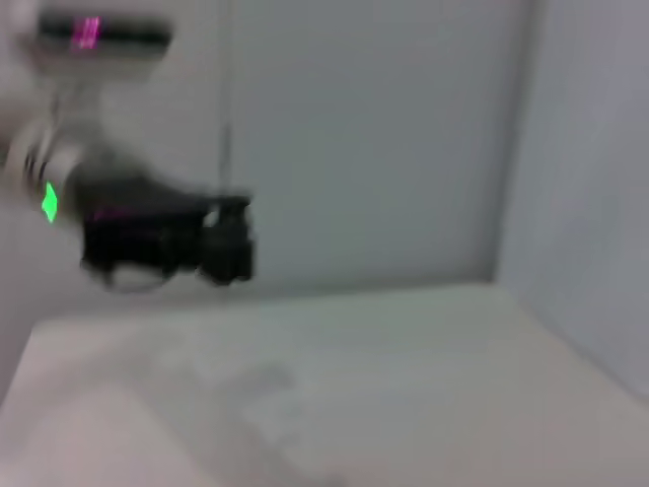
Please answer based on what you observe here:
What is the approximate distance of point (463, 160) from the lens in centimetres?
87.6

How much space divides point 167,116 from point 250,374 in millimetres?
313

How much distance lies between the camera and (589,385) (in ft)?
2.236

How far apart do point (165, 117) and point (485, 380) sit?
471 mm

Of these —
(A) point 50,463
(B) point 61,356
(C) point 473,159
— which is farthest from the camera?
(C) point 473,159

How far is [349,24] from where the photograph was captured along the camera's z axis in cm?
74.9

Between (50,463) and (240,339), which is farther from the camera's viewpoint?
(240,339)

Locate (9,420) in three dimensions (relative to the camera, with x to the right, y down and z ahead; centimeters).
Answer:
(-30.5, 16.6, 58.7)

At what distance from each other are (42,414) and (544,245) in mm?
629

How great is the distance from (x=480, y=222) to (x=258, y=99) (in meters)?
0.388

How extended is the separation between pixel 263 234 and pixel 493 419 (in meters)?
0.377

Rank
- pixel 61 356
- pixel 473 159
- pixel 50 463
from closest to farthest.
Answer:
pixel 50 463, pixel 61 356, pixel 473 159

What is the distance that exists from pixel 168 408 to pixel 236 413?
2.67 inches

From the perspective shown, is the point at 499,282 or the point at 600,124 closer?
the point at 600,124

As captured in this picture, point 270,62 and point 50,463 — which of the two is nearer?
point 50,463

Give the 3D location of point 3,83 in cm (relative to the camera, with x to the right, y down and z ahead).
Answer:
(-34.3, -17.0, 65.0)

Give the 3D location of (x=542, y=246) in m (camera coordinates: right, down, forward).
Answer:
(0.284, 0.001, 0.830)

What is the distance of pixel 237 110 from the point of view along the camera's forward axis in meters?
0.743

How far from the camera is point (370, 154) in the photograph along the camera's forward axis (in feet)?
2.702

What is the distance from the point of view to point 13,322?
29.15 inches

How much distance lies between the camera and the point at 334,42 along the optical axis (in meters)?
0.750

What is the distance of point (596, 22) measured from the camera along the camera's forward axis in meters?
0.710

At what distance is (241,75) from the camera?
0.730 m
